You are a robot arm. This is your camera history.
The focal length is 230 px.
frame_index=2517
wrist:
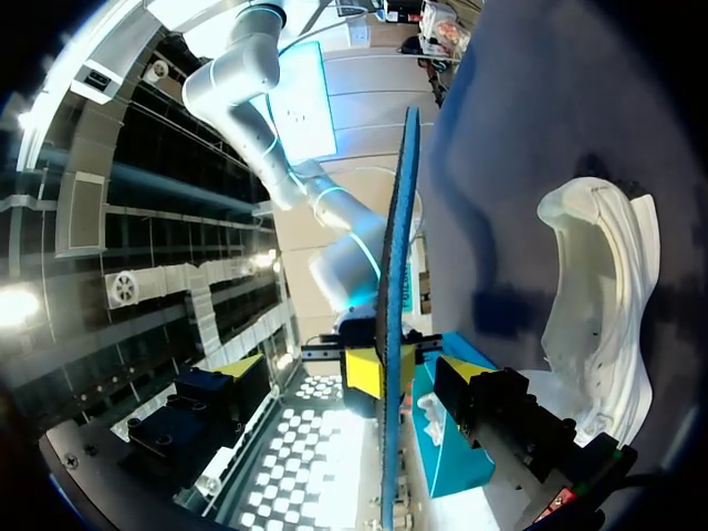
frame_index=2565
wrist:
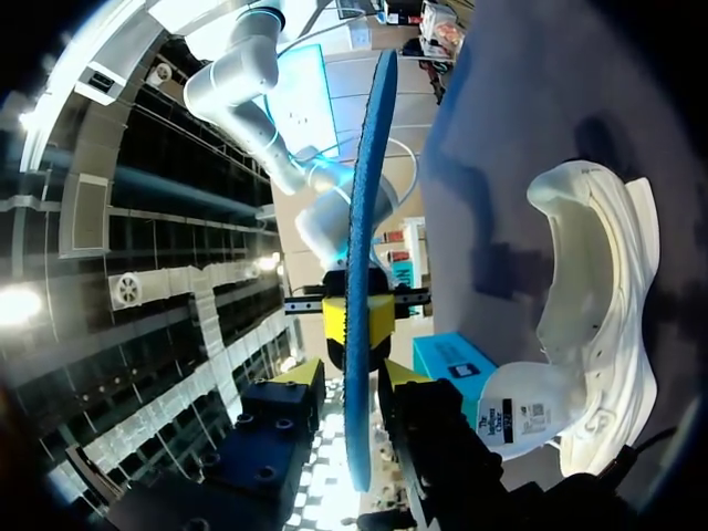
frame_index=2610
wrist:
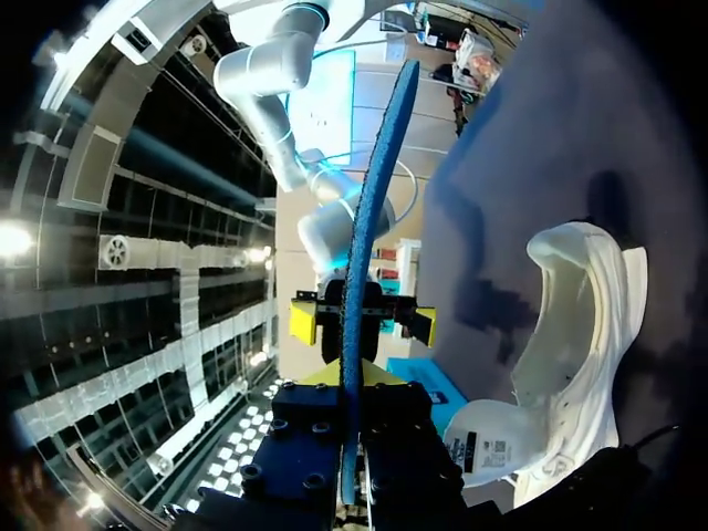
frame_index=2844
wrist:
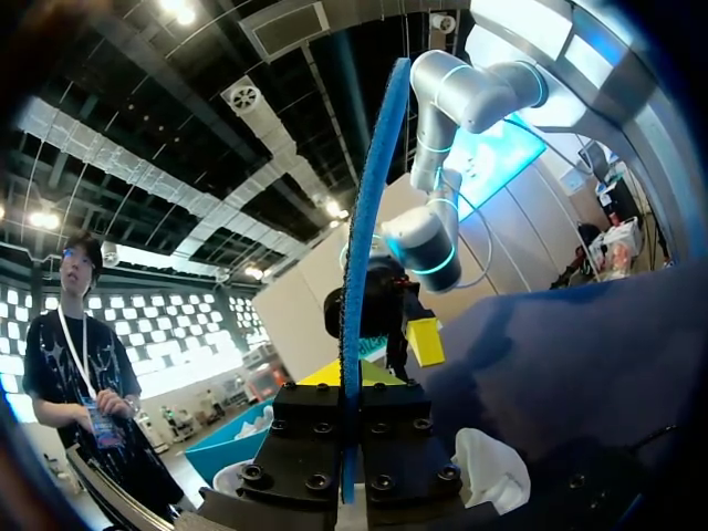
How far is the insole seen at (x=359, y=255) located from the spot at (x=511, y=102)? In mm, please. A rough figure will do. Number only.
463
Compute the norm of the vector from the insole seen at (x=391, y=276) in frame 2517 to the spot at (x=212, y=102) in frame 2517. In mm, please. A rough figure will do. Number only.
457
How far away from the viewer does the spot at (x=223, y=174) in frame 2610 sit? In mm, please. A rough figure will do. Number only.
5237
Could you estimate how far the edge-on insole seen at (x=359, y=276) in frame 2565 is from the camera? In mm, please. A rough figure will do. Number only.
86
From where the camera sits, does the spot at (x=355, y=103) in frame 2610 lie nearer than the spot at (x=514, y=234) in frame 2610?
No
